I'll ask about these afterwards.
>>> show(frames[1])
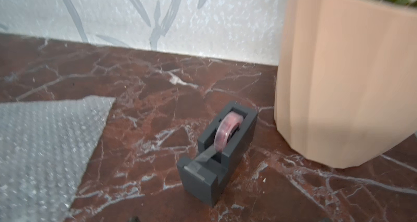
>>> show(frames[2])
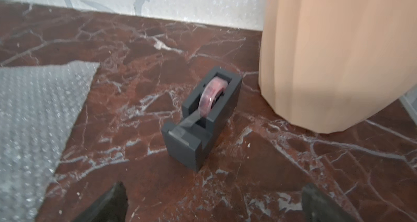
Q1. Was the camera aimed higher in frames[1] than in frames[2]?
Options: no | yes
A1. yes

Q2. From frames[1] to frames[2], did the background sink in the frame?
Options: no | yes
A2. no

